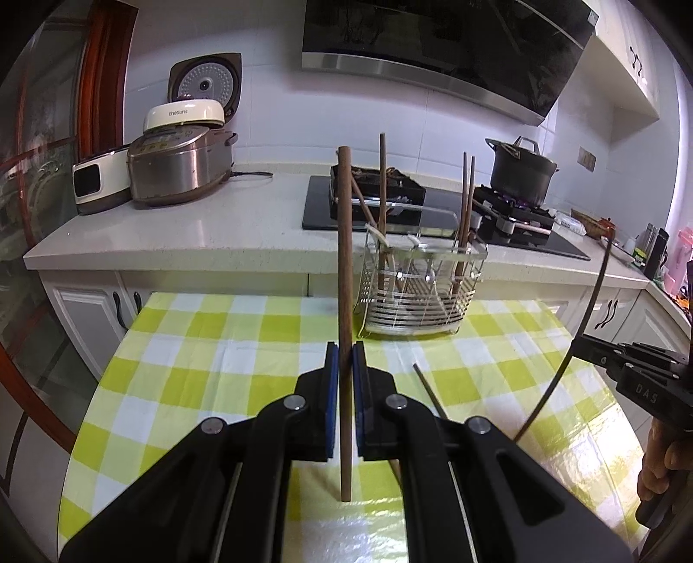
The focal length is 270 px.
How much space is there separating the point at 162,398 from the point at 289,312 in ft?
0.750

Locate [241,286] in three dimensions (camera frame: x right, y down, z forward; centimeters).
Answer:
(-17.0, 0.2, 41.3)

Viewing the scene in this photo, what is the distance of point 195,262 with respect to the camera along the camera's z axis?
14.23 inches

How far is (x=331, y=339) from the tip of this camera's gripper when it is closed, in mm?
236

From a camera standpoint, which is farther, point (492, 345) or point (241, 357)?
point (492, 345)

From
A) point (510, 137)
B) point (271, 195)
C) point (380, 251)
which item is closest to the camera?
point (380, 251)

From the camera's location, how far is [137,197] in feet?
1.558

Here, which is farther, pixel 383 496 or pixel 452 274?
pixel 452 274

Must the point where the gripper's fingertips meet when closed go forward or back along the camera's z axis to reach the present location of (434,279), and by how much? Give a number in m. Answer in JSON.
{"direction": "forward", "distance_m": 0.189}

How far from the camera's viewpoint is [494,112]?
2.482 ft

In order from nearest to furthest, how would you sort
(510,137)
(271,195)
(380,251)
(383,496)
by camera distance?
(383,496), (380,251), (271,195), (510,137)

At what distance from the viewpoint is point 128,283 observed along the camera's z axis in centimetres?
39.3

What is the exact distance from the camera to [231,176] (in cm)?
71.6

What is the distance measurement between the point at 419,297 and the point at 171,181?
56.4 centimetres

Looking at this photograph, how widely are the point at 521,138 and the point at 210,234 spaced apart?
831mm

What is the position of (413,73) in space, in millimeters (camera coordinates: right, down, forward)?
(209, -653, 615)

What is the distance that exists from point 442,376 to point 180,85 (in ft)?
3.396

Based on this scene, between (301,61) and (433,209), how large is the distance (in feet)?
2.138

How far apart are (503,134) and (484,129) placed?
3.80 inches

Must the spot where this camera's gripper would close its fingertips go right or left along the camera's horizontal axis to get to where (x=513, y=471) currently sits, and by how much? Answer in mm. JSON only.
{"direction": "right", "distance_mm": 45}

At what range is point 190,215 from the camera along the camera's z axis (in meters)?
0.467

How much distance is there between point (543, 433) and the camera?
0.768 ft

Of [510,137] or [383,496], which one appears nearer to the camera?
[383,496]

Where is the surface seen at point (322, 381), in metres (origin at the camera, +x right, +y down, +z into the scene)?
(-0.009, 0.035, 0.094)

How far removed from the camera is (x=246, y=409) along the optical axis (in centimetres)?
25.5

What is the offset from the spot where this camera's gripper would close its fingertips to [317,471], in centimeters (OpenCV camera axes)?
(-2.6, 14.1, 7.7)

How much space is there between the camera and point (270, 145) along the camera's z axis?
0.793 metres
